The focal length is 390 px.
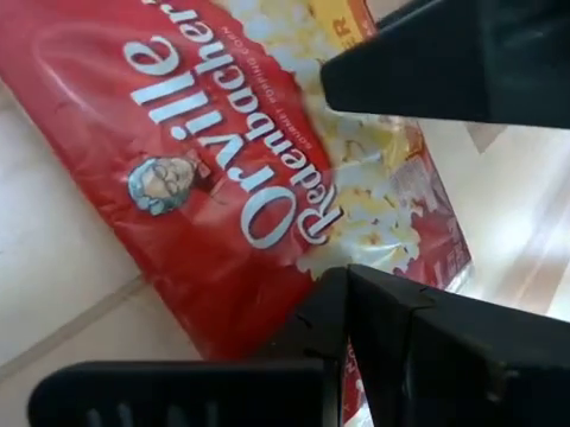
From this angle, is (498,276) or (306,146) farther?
(498,276)

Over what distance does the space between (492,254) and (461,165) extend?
50 mm

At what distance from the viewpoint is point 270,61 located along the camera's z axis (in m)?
0.131

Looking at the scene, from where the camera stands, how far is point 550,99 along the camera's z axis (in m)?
0.101

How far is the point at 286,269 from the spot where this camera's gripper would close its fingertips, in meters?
0.022

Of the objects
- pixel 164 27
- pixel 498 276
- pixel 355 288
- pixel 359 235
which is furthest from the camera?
pixel 498 276

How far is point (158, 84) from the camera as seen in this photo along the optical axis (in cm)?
11.1

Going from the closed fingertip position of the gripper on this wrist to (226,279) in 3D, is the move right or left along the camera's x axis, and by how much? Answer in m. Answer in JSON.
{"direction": "left", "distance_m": 0.034}

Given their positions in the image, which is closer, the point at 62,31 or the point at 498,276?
the point at 62,31

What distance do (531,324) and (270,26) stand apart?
11.9cm

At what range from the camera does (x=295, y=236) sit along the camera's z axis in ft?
0.413

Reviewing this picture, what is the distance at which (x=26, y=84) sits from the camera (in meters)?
0.095

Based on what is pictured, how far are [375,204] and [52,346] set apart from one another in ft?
0.354

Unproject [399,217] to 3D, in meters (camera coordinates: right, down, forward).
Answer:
(0.045, 0.002, 0.149)

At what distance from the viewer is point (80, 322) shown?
0.095m

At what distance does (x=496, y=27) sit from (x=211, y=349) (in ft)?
0.385

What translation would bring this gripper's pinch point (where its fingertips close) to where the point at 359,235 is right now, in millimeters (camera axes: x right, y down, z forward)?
(10, -12, 29)

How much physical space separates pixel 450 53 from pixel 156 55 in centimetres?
8.4

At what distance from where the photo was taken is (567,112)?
10.0cm

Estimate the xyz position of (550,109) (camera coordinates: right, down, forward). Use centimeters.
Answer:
(7.3, -2.9, 10.2)

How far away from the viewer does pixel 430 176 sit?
161 mm

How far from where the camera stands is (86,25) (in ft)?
0.343

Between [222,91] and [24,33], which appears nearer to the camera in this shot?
[24,33]

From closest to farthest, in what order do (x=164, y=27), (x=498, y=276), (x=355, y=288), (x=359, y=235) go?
1. (x=355, y=288)
2. (x=164, y=27)
3. (x=359, y=235)
4. (x=498, y=276)

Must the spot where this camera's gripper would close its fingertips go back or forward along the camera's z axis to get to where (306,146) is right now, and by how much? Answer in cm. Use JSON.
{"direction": "forward", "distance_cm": 2.4}

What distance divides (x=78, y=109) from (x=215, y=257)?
5.2cm

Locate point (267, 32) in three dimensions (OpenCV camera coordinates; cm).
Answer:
(-0.6, -6.2, 13.2)
